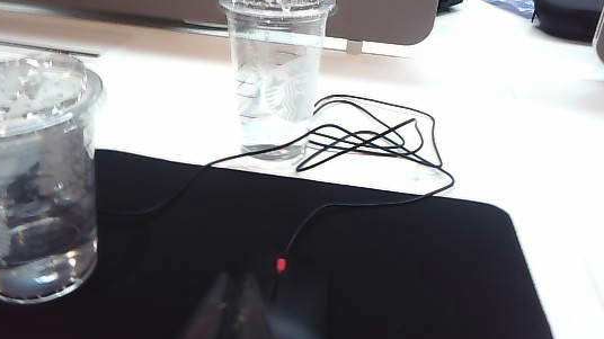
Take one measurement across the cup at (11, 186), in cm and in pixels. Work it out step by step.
Actual size ≈ 14.1 cm
Edges: (11, 59), (11, 302)
Size in pixels = 302 - 59 = 243 px
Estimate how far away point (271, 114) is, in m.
0.429
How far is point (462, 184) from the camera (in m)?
0.438
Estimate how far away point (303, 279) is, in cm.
30.6
